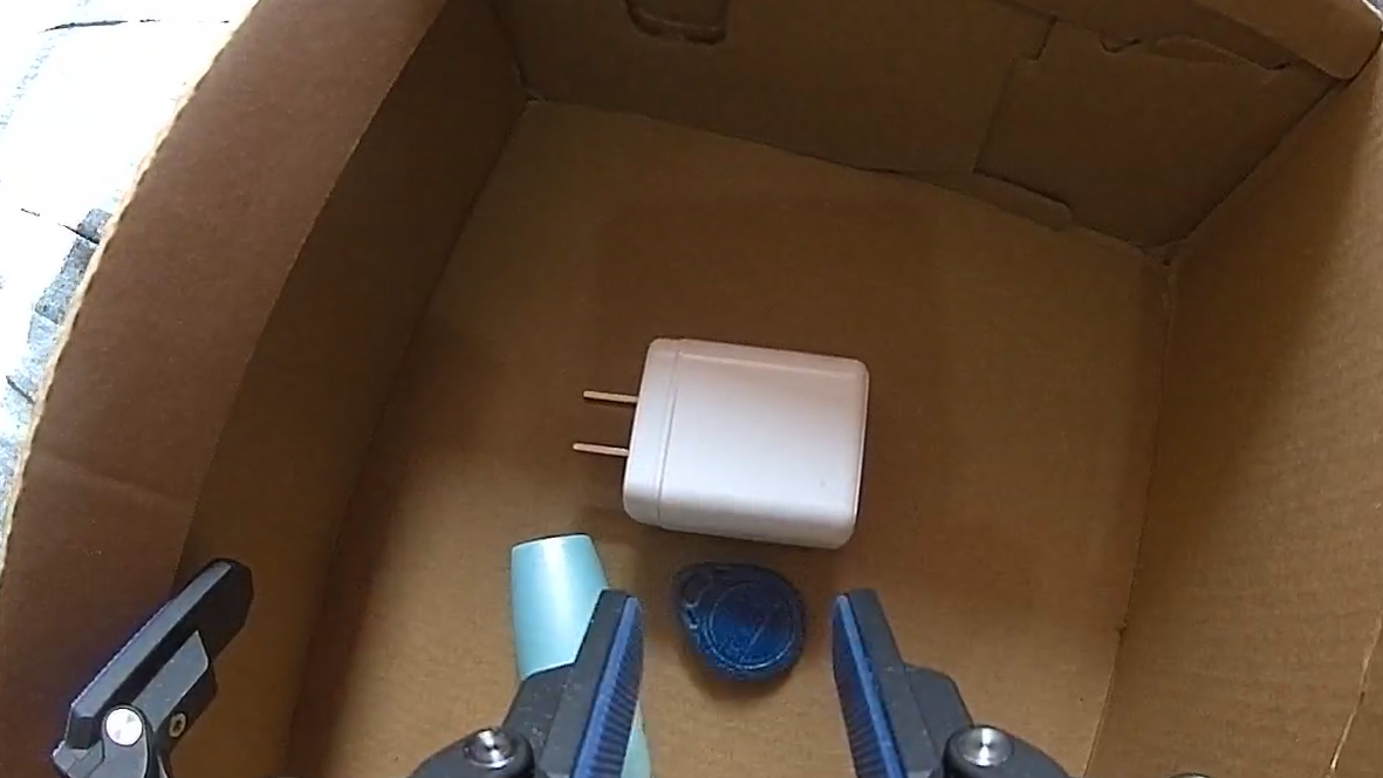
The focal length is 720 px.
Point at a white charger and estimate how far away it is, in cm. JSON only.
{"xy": [743, 441], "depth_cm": 15.3}
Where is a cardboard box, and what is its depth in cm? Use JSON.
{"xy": [620, 65], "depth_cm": 18.7}
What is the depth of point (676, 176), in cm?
20.1
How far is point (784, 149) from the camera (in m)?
0.20
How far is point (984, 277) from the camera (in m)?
0.19
